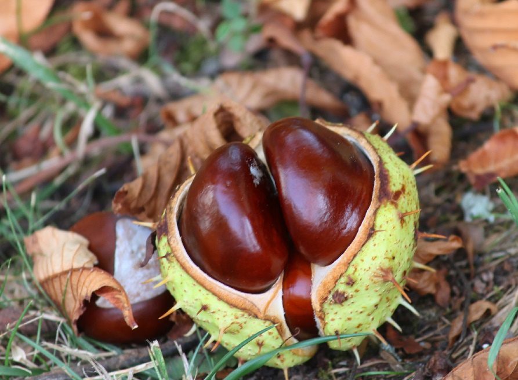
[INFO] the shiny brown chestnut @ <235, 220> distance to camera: 175 millimeters
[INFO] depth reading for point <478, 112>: 237 millimeters
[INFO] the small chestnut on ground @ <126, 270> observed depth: 204 millimeters
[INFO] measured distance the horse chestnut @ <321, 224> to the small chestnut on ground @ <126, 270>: 54 millimeters
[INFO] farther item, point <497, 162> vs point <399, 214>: Point <497, 162>
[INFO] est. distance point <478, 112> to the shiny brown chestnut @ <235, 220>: 93 millimeters
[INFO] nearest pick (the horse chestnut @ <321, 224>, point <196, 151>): The horse chestnut @ <321, 224>
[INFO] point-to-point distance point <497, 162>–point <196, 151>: 75 millimeters
